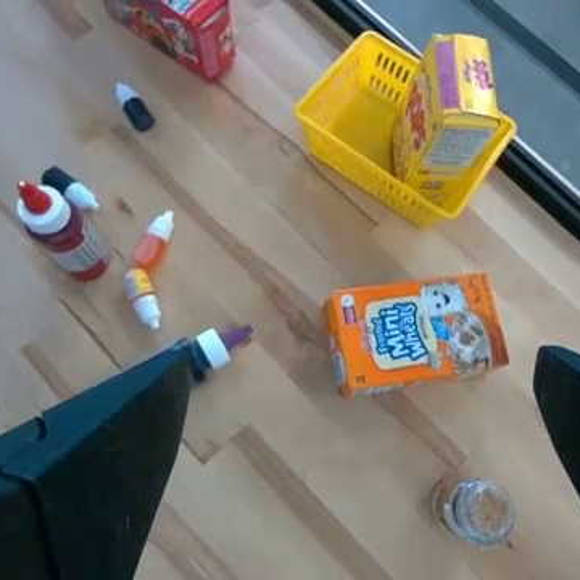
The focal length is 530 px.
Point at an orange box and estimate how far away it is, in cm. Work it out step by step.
Location: (416, 335)
Opposite edges: (331, 346), (498, 317)
Size in pixels = √((498 - 331)² + (346 - 317)²) = 169 px
Physical size ≈ 12.5 cm
Depth = focal length · physical size / size in pixels = 530 · 12.5 / 169 = 39.2 cm
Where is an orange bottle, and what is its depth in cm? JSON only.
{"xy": [147, 256], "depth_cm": 40.0}
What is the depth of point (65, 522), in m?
0.064
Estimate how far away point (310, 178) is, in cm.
45.7
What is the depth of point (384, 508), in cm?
37.6
